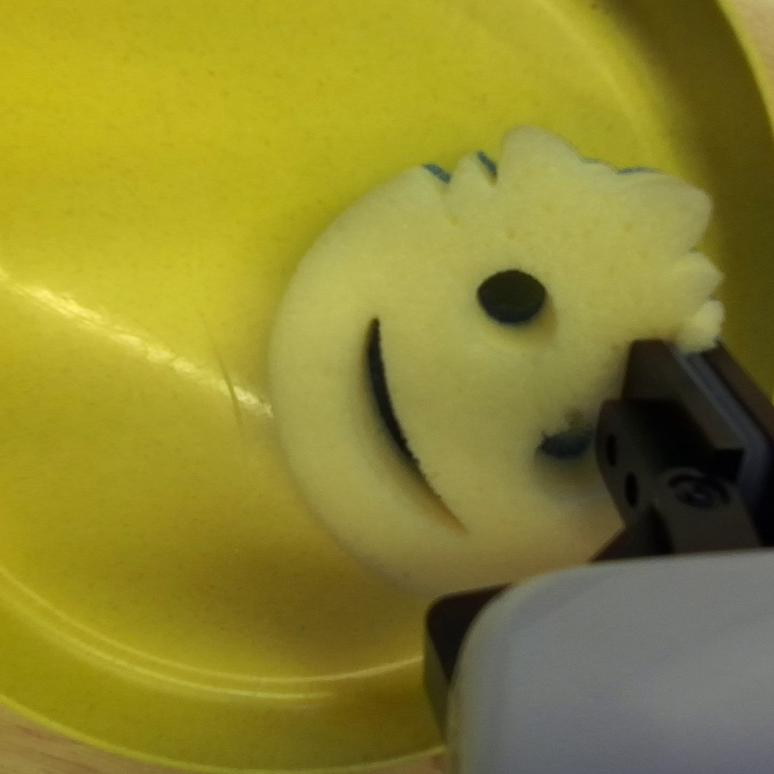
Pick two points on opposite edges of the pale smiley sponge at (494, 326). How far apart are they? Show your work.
Real size ≈ 10.2 cm
Edges: (369, 565), (583, 157)
Size in pixels = √((583 − 369)² + (565 − 157)²) = 461 px
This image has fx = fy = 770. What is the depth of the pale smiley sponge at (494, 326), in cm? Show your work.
Depth = focal length × real size / size in pixels = 770 × 10.2 / 461 = 17.0 cm
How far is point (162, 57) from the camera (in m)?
0.182
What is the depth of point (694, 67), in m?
0.180
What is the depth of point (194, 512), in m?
0.217
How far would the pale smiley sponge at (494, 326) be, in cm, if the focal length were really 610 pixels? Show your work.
Depth = focal length × real size / size in pixels = 610 × 10.2 / 461 = 13.5 cm
